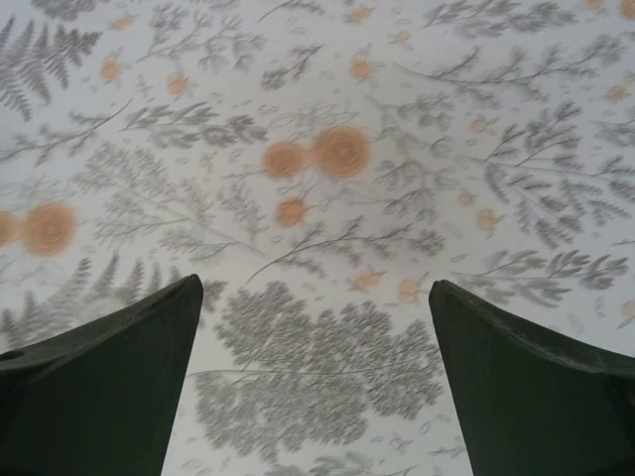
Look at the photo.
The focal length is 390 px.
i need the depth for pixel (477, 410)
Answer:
10.4 centimeters.
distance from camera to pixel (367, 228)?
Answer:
I'd estimate 26.0 centimeters.
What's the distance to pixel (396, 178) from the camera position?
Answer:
It's about 26.6 centimeters away.
